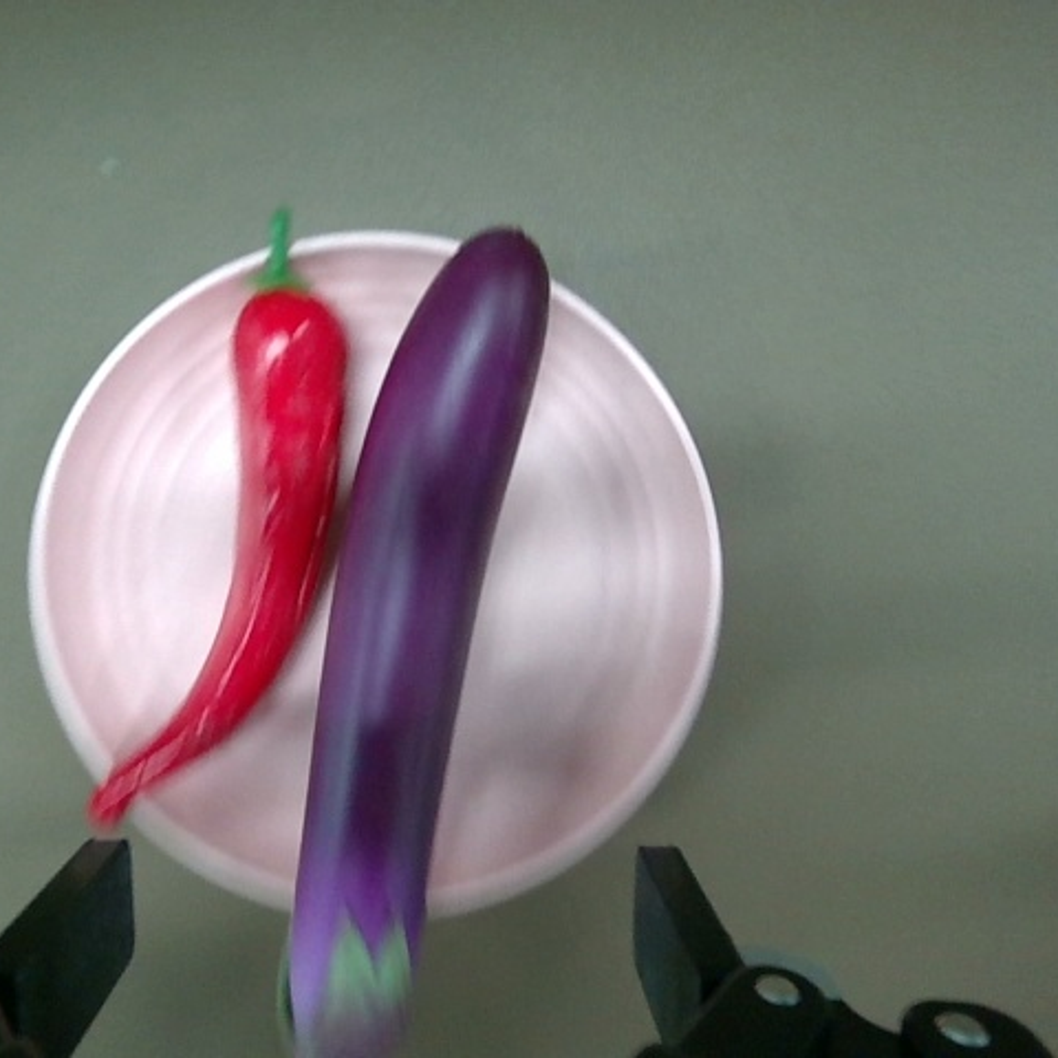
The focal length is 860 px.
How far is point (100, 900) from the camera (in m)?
0.137
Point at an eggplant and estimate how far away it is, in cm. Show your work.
Location: (457, 391)
Endpoints: (329, 627), (465, 654)
Span in the image = √((465 - 329)² + (654 - 627)²) = 139 px
Real span ≈ 3.2 cm
Depth = focal length × real span / span in the image = 860 × 3.2 / 139 = 19.8 cm
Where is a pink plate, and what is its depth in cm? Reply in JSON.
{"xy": [602, 589], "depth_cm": 25.9}
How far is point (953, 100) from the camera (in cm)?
24.9
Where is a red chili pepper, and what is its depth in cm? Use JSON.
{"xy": [289, 342], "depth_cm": 22.9}
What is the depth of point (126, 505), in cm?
25.1
